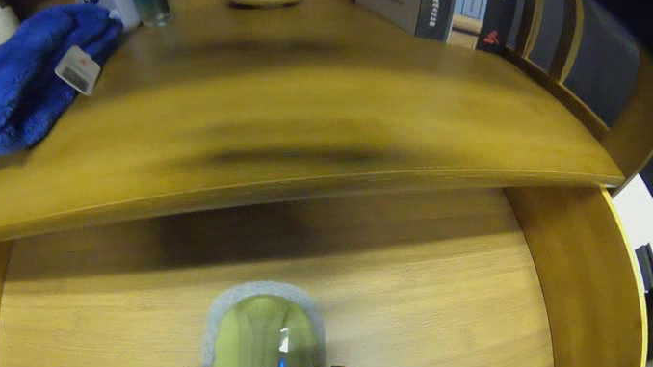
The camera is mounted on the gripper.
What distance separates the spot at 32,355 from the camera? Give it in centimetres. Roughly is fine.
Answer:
Around 13 centimetres
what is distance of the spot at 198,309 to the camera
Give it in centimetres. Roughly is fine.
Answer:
Around 19 centimetres
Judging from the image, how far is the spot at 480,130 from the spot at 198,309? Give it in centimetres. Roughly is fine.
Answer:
Around 22 centimetres
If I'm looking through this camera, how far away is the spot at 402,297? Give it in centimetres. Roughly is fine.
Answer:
Around 21 centimetres
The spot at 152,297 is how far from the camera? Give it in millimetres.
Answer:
Around 189 millimetres
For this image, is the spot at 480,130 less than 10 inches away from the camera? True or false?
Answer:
True
